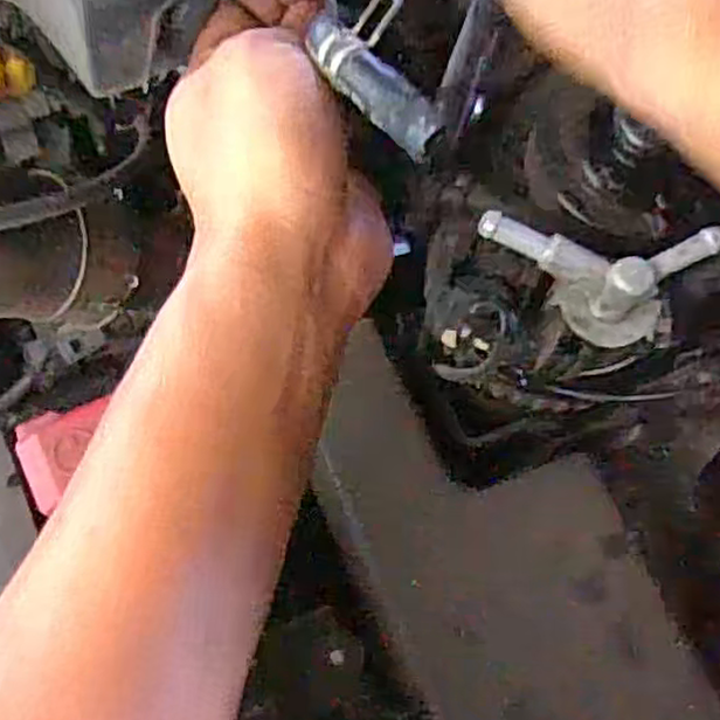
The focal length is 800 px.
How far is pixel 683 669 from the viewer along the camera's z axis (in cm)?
30.8

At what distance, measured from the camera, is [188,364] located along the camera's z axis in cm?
22.6

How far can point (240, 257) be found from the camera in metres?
0.23

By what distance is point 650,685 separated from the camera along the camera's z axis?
0.31 meters

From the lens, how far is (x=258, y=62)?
10.03 inches

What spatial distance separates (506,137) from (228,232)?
0.393 ft

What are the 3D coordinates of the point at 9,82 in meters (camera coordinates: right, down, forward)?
(-0.136, -0.107, 0.317)

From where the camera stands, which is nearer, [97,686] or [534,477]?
[97,686]

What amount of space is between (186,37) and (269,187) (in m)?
0.10

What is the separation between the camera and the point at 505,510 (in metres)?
0.33

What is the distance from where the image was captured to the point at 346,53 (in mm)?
251

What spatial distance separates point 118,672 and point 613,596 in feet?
0.66

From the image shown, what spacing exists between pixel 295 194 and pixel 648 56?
9.7cm

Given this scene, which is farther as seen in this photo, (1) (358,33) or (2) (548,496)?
(2) (548,496)

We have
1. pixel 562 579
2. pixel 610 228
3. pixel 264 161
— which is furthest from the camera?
pixel 562 579

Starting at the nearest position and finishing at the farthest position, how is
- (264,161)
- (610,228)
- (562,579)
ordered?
(264,161) → (610,228) → (562,579)

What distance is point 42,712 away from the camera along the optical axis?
0.644 ft

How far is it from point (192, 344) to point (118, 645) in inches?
3.41

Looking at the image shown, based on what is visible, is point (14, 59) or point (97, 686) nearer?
point (97, 686)

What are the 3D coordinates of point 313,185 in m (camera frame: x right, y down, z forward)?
(-0.014, -0.050, 0.241)

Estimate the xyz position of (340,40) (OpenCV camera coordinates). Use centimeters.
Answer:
(-0.6, -9.4, 25.3)

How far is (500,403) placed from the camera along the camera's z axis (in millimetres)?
335

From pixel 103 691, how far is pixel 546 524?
0.19 m
